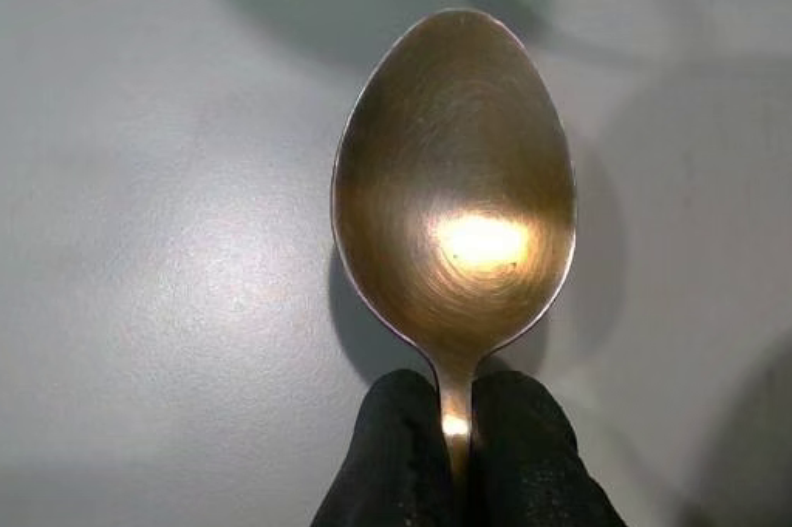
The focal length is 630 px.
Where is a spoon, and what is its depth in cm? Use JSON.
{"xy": [454, 198], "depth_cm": 10.8}
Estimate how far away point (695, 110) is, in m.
0.14
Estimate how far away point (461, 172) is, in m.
0.11
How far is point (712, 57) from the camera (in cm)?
14.6
